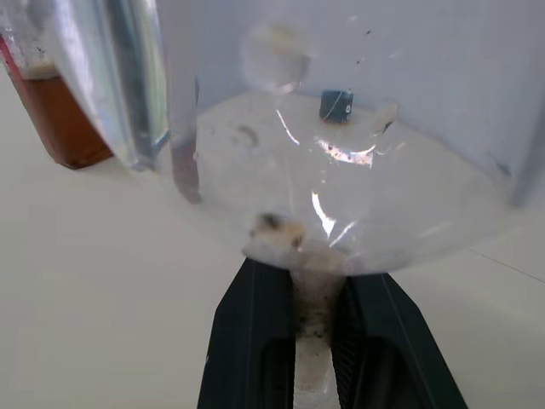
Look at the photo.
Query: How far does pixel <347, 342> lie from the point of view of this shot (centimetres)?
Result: Around 6.7 centimetres
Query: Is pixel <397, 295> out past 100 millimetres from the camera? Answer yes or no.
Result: No
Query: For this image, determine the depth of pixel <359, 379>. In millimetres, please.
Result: Around 65 millimetres
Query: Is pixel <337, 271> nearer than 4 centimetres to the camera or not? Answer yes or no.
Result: No
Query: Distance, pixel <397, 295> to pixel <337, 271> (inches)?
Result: Around 0.5 inches
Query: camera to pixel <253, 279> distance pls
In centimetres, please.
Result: Around 6.7 centimetres
